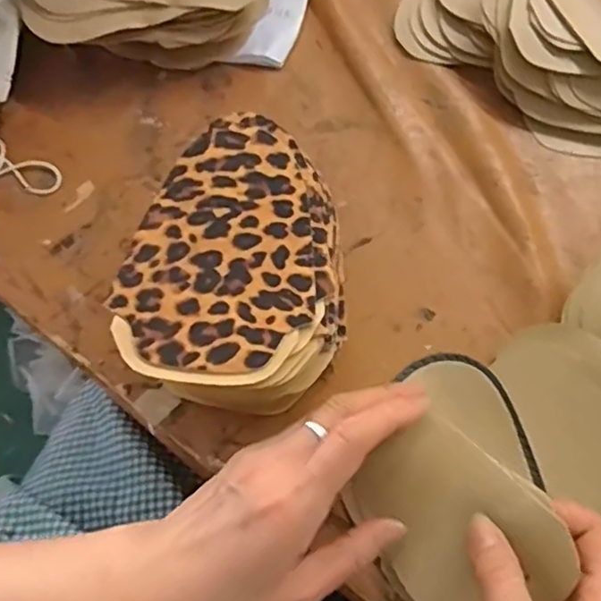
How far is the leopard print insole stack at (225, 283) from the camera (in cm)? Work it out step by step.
Opposite edges: (233, 114), (233, 410)
Physical span: about 16.9 cm
Apparent span = 410 - 114 = 296 px
Focal length: about 630 px
Distance from the camera = focal length * physical span / apparent span = 630 * 16.9 / 296 = 36.0 cm
